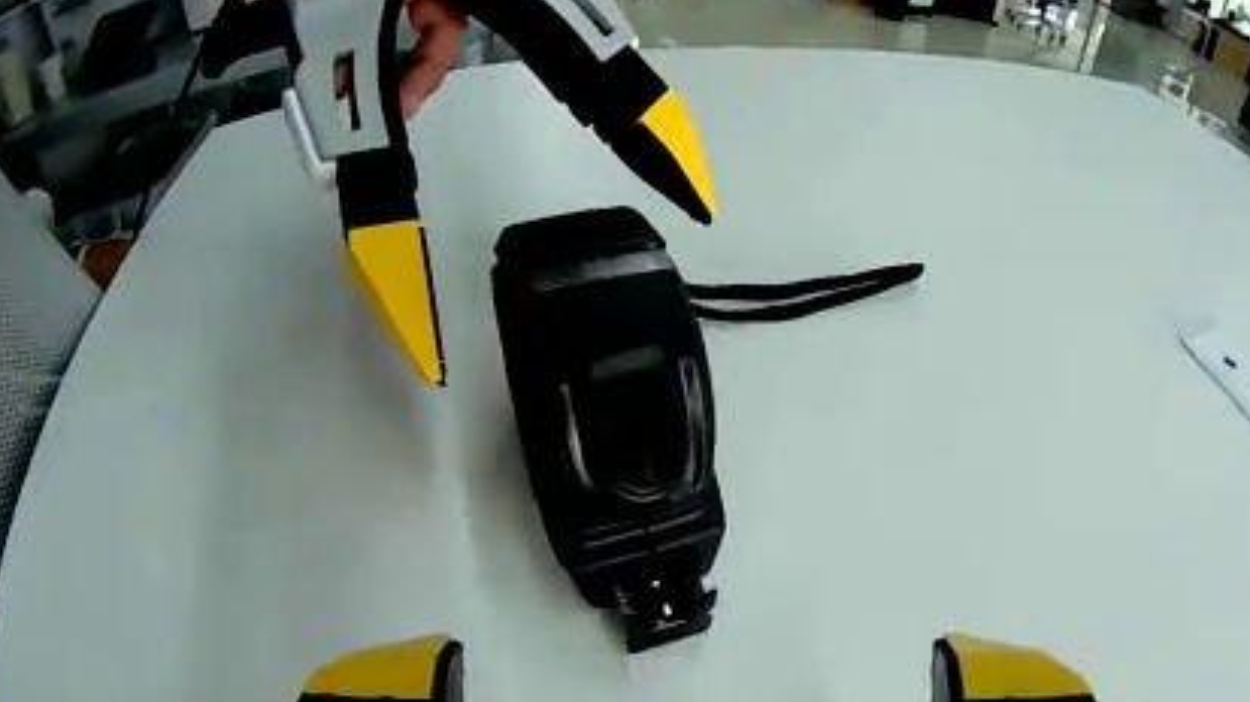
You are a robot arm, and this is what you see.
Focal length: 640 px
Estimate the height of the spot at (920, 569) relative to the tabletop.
about 0 mm

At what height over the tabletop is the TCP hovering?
about 37 mm

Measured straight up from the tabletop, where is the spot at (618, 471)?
about 53 mm

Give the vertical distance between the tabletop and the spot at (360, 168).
about 90 mm

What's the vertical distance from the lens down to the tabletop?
about 167 mm

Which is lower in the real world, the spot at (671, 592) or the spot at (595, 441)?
the spot at (671, 592)

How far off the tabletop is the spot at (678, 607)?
about 15 mm

